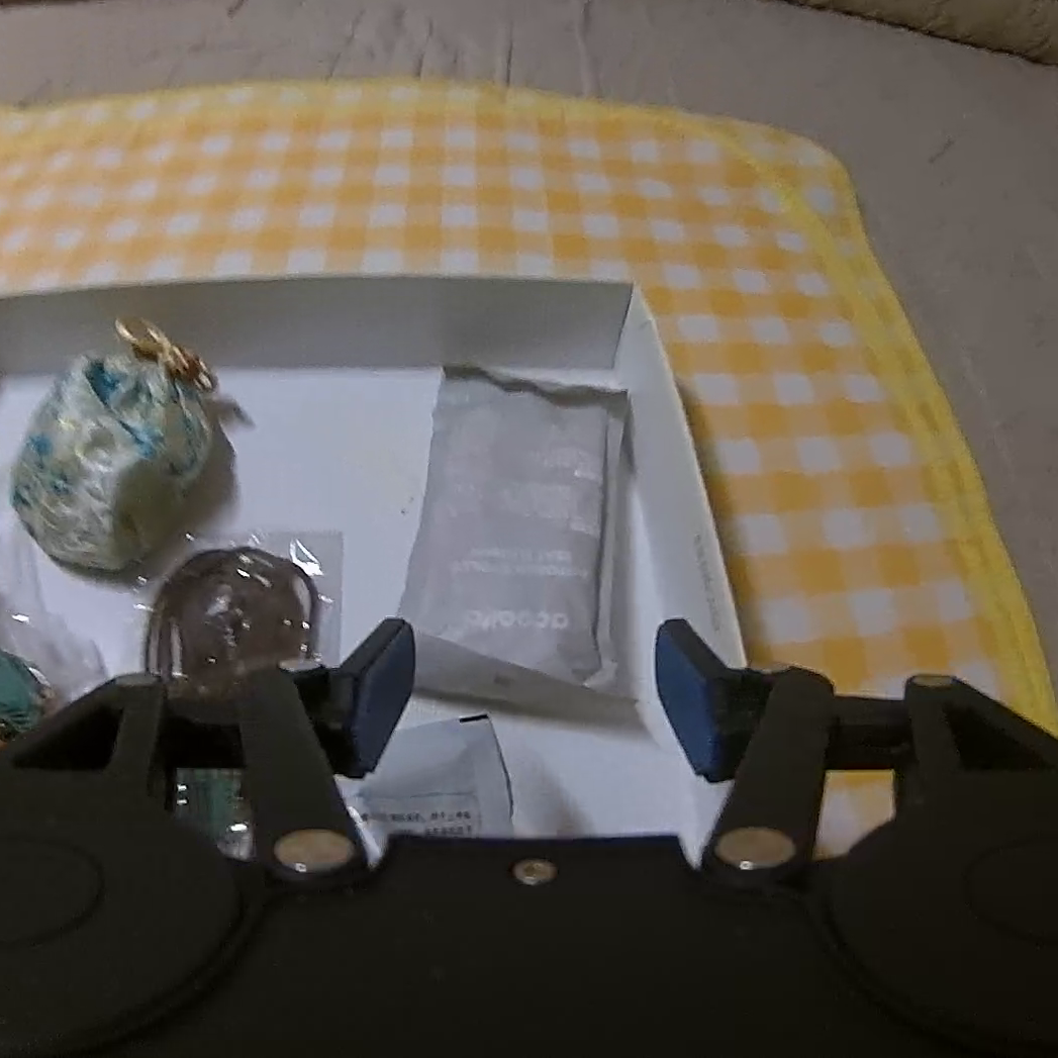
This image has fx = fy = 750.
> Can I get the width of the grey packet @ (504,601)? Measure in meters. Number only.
0.066
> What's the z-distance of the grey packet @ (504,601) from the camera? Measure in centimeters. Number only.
23.5
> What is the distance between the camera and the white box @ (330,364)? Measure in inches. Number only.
12.4
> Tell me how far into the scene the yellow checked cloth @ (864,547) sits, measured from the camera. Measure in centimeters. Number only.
29.5
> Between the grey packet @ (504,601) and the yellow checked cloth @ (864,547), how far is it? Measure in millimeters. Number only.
159
